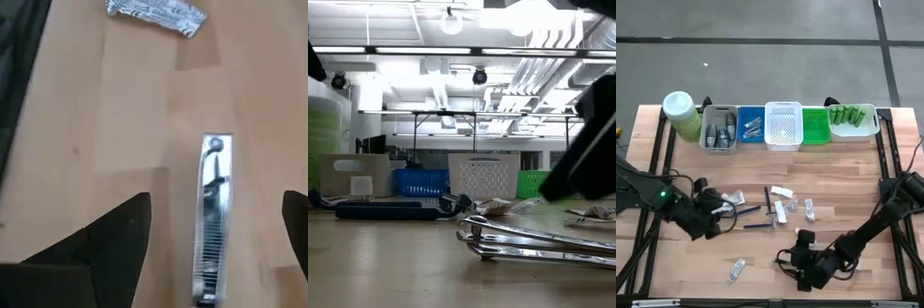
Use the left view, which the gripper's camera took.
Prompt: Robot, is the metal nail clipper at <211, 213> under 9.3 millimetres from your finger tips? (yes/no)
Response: no

